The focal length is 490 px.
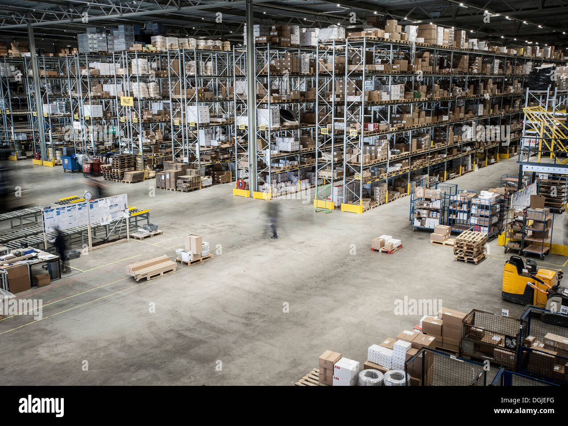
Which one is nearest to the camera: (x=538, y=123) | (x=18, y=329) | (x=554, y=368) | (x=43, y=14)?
(x=554, y=368)

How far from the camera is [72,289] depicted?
1059 centimetres

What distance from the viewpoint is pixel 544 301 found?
954 cm

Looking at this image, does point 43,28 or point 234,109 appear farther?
point 43,28

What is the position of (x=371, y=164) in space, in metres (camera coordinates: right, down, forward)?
(3.09, -1.71, 17.08)

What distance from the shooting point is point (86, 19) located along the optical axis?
71.5ft

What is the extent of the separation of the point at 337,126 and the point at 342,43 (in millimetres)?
2904

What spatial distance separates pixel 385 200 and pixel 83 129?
16287 millimetres

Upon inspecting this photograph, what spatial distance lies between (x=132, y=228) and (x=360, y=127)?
8.16 m

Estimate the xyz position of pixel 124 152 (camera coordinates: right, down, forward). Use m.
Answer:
(-7.91, -2.99, 24.20)

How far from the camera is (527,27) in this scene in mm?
30531

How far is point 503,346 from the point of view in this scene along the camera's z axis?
7.68 m

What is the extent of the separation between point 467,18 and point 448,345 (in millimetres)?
23185

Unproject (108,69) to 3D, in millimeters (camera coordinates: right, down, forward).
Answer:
(-8575, -6988, 23778)

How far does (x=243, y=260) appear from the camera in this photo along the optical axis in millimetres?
12130

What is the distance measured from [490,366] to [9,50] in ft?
104

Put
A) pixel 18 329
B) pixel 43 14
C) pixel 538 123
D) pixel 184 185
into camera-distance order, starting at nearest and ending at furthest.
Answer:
pixel 18 329, pixel 538 123, pixel 184 185, pixel 43 14

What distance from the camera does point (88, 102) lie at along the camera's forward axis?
25537mm

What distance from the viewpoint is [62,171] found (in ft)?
81.3

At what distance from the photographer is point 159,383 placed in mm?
7056

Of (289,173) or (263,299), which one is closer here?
(263,299)

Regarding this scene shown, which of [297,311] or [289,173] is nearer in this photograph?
[297,311]

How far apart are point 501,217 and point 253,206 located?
8200 millimetres
